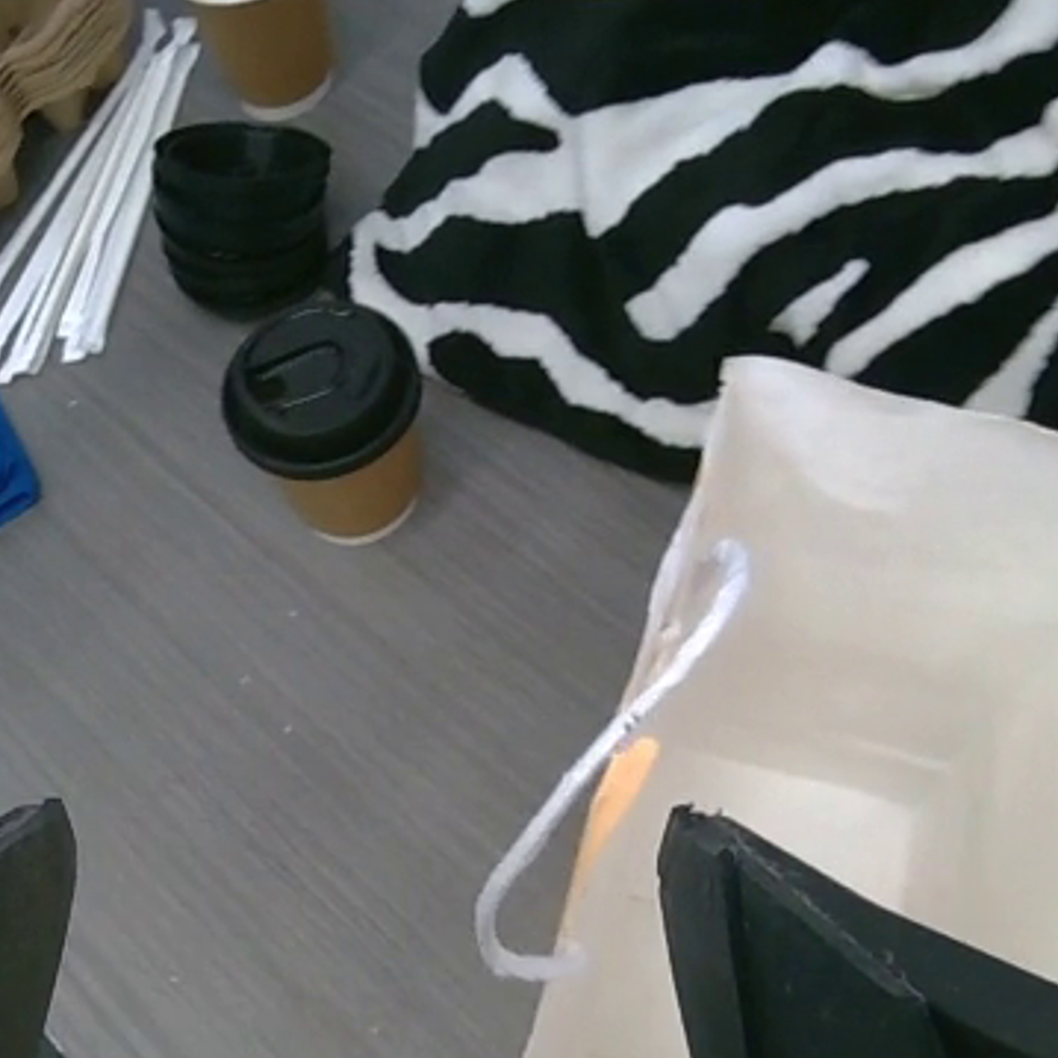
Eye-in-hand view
Estimate the lid at (x=322, y=387)'s real width, not how big it looks in the image. Answer in a sentence.

The breadth of the lid at (x=322, y=387) is about 8.3 centimetres.

When you look at this photo, can you tell me which of the two, the zebra cushion or the cup at (x=272, y=42), is positioned farther away from the camera that took it? Answer in a sentence.

Comparing the zebra cushion with the cup at (x=272, y=42), the object at greater depth is the cup.

Work out how far the lid at (x=322, y=387) is from the camera's viewpoint. Answer in a sentence.

The range from the camera to the lid at (x=322, y=387) is 48.9 centimetres.

dist the zebra cushion at (x=1044, y=204) to the cup at (x=272, y=42)? Answer in a sentence.

The vector from the zebra cushion at (x=1044, y=204) to the cup at (x=272, y=42) has a length of 43.2 centimetres.

